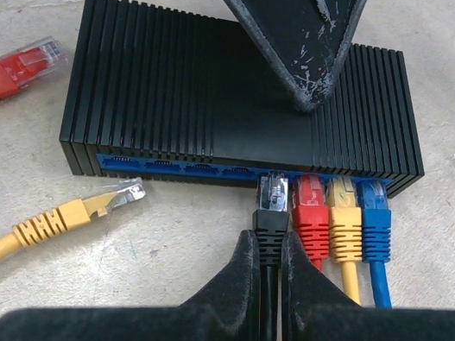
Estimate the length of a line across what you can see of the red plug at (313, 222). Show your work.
Actual span ≈ 1.4 cm
Edge pixels: (294, 222), (328, 222)
Apparent span = 328 - 294 = 34 px
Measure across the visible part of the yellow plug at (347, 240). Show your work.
Actual span ≈ 1.2 cm
Edge pixels: (330, 242), (361, 240)
Apparent span = √((361 - 330)² + (242 - 240)²) = 31 px
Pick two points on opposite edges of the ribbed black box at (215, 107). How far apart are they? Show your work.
Actual span ≈ 13.6 cm
Edge pixels: (71, 81), (418, 144)
Apparent span = √((418 - 71)² + (144 - 81)²) = 353 px
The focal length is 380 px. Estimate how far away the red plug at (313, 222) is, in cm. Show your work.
Distance from the camera = focal length · actual span / apparent span = 380 · 1.4 / 34 = 15.6 cm
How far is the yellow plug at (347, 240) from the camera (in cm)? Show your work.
Distance from the camera = focal length · actual span / apparent span = 380 · 1.2 / 31 = 14.7 cm
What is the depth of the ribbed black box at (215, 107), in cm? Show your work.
Distance from the camera = focal length · actual span / apparent span = 380 · 13.6 / 353 = 14.6 cm
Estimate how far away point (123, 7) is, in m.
0.143
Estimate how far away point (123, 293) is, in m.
0.136
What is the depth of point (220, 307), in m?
0.076
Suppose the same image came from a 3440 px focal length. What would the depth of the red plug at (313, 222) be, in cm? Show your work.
Distance from the camera = focal length · actual span / apparent span = 3440 · 1.4 / 34 = 141.6 cm
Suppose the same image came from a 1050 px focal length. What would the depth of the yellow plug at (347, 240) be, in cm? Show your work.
Distance from the camera = focal length · actual span / apparent span = 1050 · 1.2 / 31 = 40.6 cm
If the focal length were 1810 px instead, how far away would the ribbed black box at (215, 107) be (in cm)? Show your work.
Distance from the camera = focal length · actual span / apparent span = 1810 · 13.6 / 353 = 69.7 cm
